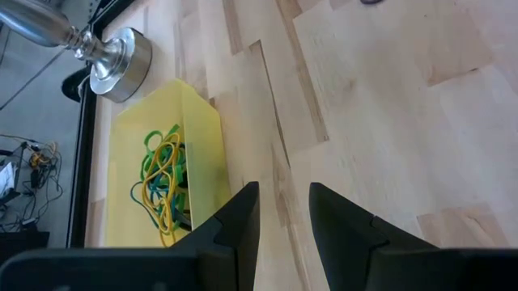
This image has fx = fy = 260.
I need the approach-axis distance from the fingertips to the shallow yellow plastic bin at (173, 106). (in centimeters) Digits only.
21.2
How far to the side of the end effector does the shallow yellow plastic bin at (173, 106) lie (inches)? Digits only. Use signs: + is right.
-4.5
